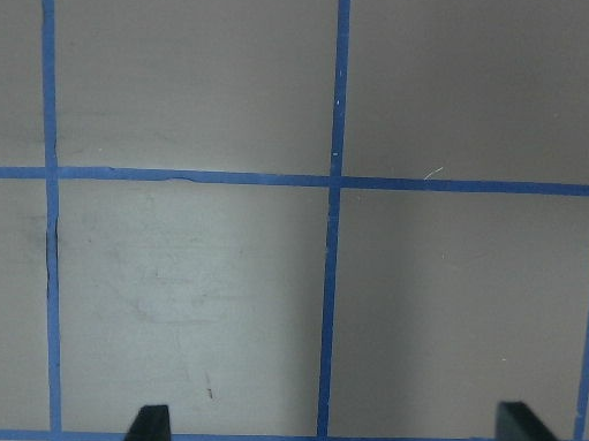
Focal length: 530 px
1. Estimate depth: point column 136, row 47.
440 mm
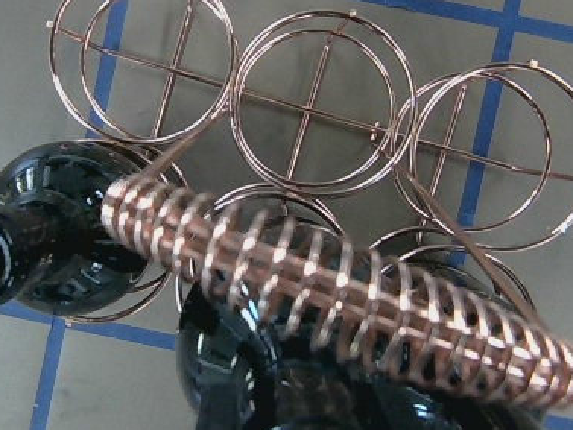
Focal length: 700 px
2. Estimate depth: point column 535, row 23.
430 mm
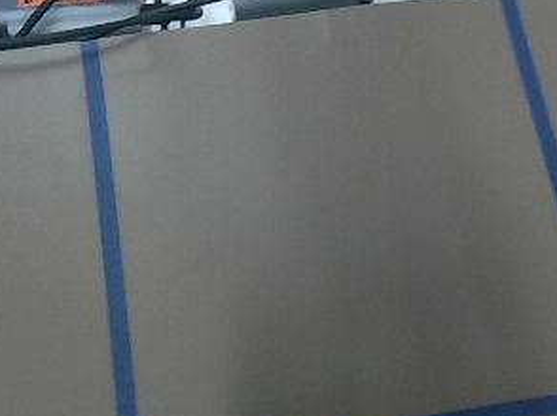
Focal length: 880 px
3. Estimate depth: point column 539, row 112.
486 mm
